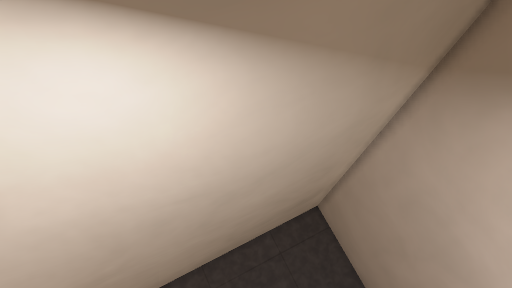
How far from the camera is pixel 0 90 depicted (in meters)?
0.24

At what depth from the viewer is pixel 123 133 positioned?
0.37 m

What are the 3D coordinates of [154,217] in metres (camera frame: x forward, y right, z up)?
(0.683, -0.224, -0.162)

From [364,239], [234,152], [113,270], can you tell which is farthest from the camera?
[364,239]

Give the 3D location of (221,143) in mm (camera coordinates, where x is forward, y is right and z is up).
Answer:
(519, -58, 1)

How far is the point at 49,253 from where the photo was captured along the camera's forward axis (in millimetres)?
578

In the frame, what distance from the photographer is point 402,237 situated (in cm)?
116.0

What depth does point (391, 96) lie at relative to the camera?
2.424 feet

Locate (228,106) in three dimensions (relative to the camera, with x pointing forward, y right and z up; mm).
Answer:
(428, -38, 52)

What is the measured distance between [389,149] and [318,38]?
72.2 centimetres

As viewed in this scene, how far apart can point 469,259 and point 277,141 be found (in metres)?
0.69

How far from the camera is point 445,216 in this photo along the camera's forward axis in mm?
886

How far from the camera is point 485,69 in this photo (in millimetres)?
599

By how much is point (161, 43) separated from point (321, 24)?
192 millimetres

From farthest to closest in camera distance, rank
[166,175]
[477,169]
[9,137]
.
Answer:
[477,169] → [166,175] → [9,137]

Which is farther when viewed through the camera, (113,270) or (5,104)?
(113,270)

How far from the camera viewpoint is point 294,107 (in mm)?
533

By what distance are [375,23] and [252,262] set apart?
1.67m

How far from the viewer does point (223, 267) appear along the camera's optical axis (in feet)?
5.99

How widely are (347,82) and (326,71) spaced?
9.0 centimetres

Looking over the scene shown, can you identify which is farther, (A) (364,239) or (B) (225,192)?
(A) (364,239)

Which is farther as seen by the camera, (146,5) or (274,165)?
(274,165)

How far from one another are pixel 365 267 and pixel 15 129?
5.652ft
